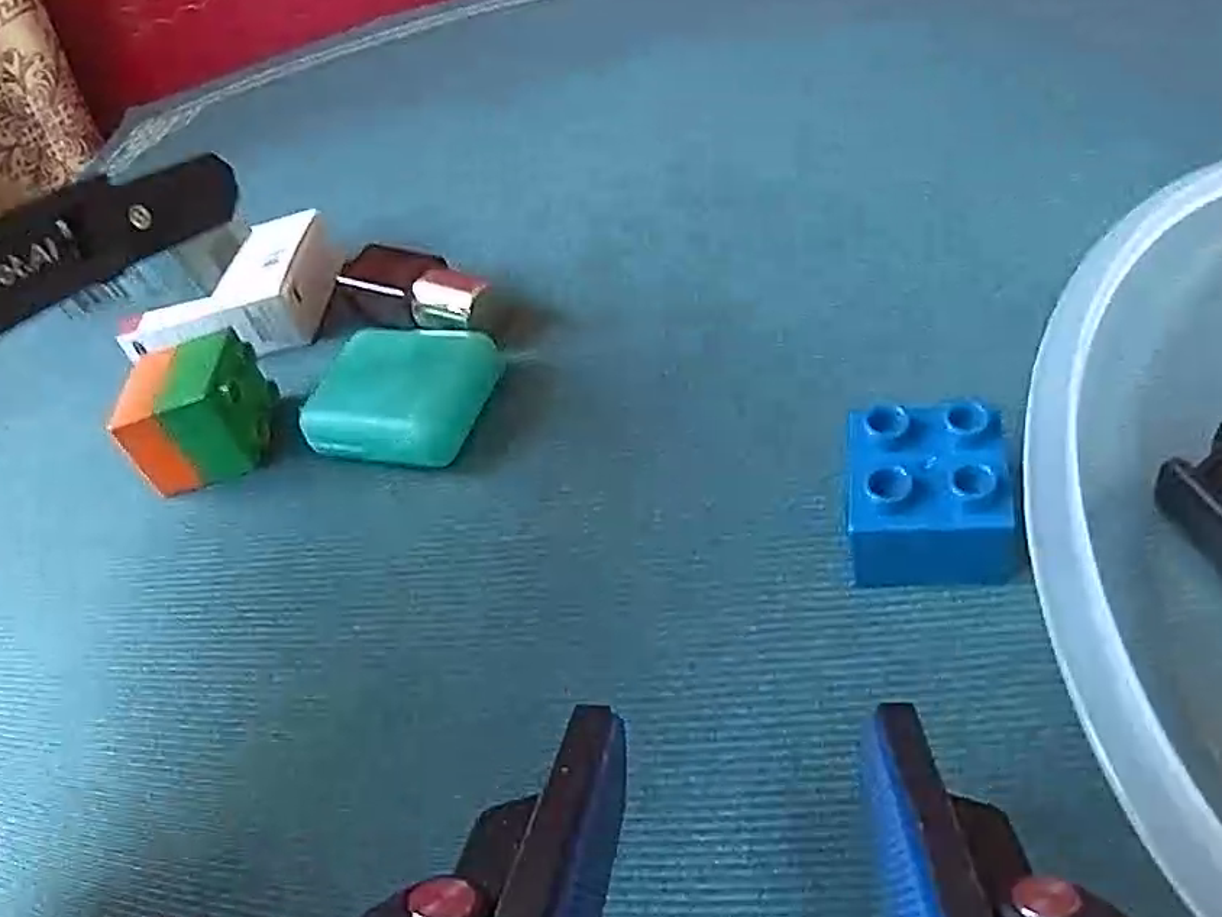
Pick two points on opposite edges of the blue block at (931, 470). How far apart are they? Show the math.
True size ≈ 3.4 cm
Opposite edges: (930, 408), (933, 584)
Size in pixels = sqrt((933 - 930)^2 + (584 - 408)^2) = 176 px
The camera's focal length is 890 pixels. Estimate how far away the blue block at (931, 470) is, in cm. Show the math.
Distance = focal length * true size / size in pixels = 890 * 3.4 / 176 = 17.2 cm
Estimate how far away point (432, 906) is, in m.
0.075
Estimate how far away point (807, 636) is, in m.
0.168
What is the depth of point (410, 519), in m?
0.204
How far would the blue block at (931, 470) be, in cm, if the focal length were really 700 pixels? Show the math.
Distance = focal length * true size / size in pixels = 700 * 3.4 / 176 = 13.5 cm
